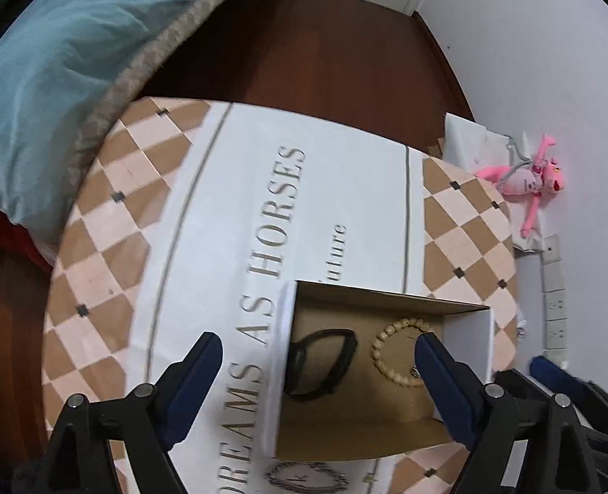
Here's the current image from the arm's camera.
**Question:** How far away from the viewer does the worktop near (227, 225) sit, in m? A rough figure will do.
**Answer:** Its depth is about 0.24 meters.

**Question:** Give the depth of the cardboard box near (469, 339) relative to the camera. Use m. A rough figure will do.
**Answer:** Close to 0.21 meters.

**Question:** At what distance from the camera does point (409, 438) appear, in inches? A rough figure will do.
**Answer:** 7 inches, roughly.

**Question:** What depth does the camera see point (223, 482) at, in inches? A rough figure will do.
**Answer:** Somewhere near 7 inches.

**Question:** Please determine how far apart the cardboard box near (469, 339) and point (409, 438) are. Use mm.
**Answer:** Estimated: 106 millimeters.

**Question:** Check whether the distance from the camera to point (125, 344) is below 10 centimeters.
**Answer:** no

